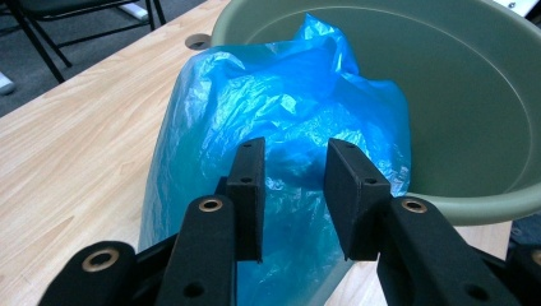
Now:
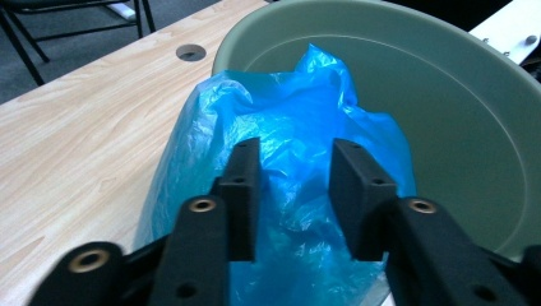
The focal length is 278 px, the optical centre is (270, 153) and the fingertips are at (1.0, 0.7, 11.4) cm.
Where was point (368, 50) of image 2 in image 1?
[369, 19]
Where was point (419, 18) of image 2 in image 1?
out of view
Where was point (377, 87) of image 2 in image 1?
[380, 56]
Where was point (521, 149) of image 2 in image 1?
[528, 105]
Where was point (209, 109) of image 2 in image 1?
[204, 77]
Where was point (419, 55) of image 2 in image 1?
[421, 20]
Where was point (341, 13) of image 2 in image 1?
out of view
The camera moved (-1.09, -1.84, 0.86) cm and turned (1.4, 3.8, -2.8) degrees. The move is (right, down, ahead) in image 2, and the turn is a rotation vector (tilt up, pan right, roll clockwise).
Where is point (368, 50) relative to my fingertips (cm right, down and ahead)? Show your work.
Match in image 1: (369, 19)
Lens distortion: small
Corrected for the turn = (369, 19) rotated by (-1.4, -3.8, 2.8) degrees = (354, 34)
Shift in y = 34 - 50 = -16 px
Pixels from centre = 34 - 153 = -119 px
Depth = (focal length * move down - pixels from centre * move ahead) / shift = (278 * (-1.84) - (-119) * 0.86) / (-16) = (-511.52 - (-102.34)) / (-16) = -409.18 / (-16) = 25.6 cm
Right of the camera = (x - centre x) * depth / focal length = (368 - 270) * 25.6 / 278 = 9.0 cm
Down from the camera = (y - centre y) * depth / focal length = (50 - 153) * 25.6 / 278 = -9.5 cm
Offset = (right, down, depth) - fingertips = (9.0, -9.5, 25.6) - (1.0, 0.7, 11.4) = (8.0, -10.2, 14.2) cm
Between the fingers? no
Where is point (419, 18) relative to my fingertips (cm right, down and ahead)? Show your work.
Match in image 1: out of view, so can't triangulate
Depth by eye ≈ 22.4 cm
Right of the camera ≈ 12.1 cm
Down from the camera ≈ -11.0 cm
Offset = (right, down, depth) - fingertips = (12.1, -11.0, 22.4) - (1.0, 0.7, 11.4) = (11.1, -11.7, 11.0) cm
Between the fingers? no
